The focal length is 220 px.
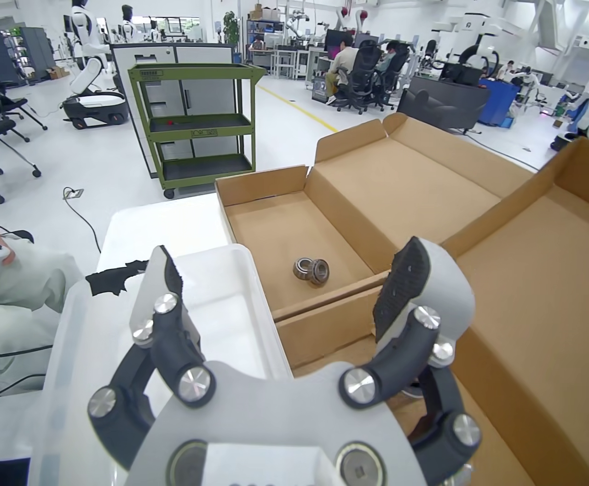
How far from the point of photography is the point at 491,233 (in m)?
0.252

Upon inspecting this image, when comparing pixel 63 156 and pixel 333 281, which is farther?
pixel 63 156

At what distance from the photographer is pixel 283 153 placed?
6.554 ft

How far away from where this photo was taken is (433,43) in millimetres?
2401

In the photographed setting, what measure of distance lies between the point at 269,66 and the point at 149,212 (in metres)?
5.503

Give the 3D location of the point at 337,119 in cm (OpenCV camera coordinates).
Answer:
(64.4, -144.3, 279.3)

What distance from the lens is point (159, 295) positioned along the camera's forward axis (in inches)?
3.39

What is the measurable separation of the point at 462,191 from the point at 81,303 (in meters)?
0.557

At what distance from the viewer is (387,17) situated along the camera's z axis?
437.1 cm

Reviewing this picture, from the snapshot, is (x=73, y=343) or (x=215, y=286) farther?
(x=215, y=286)

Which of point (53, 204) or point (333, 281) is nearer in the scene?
point (333, 281)

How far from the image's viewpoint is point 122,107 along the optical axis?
8.072 feet

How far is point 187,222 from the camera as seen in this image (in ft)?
1.461

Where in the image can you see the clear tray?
(262,304)

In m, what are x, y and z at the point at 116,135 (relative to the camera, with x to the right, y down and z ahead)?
(-1.851, -1.044, 2.302)

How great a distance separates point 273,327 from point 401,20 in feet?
21.151

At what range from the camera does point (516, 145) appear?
2.547 meters

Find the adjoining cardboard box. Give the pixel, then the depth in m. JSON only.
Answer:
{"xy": [322, 333], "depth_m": 0.252}

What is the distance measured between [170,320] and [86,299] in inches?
9.63
